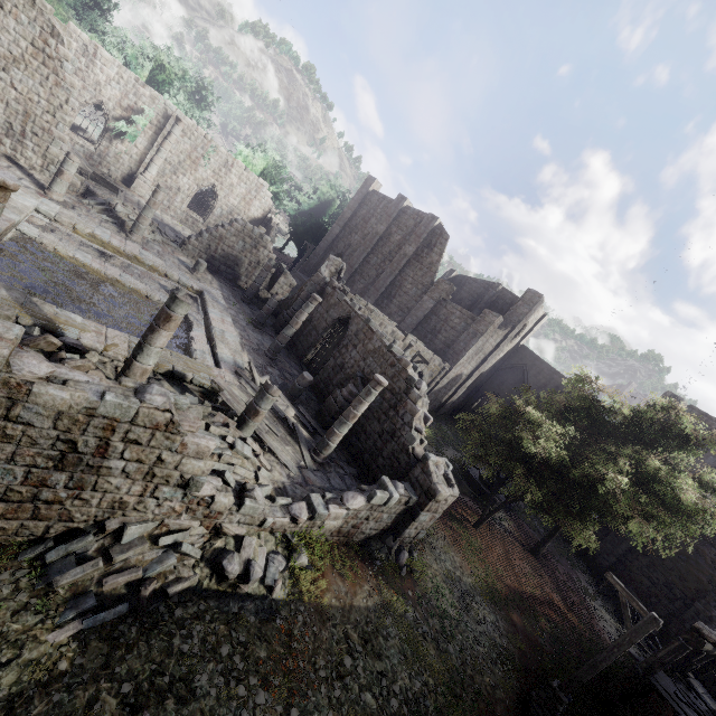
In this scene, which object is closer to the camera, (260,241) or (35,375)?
(35,375)

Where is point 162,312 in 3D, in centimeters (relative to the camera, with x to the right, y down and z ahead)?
(-452, -105, 828)

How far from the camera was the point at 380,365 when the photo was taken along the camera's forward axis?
16.5 meters

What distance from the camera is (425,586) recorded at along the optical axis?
40.4 feet

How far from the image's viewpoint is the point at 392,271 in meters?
33.0

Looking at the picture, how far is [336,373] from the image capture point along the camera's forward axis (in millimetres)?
18266

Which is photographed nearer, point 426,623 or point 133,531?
point 133,531

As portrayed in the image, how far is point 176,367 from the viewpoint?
1158 cm

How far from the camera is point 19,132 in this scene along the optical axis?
17.1m

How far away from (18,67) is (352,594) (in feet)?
83.8

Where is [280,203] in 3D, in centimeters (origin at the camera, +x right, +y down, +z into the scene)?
(-716, -1427, 3297)

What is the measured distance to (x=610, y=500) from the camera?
15156 millimetres

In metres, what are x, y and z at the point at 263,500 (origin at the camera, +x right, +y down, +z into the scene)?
(-2.38, 3.60, 9.03)

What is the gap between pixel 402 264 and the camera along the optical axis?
32.6m

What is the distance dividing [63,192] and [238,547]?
1841 centimetres

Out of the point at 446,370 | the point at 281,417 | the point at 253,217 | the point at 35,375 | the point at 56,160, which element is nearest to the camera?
the point at 35,375

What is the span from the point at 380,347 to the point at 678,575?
2439cm

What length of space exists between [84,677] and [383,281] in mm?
30937

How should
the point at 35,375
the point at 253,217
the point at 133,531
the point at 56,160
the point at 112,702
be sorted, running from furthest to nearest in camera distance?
the point at 253,217
the point at 56,160
the point at 133,531
the point at 112,702
the point at 35,375

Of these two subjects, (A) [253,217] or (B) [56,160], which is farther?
(A) [253,217]

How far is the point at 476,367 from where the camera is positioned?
31.9 metres

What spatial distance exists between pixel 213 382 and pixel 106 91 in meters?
25.6

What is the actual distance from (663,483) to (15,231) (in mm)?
27945
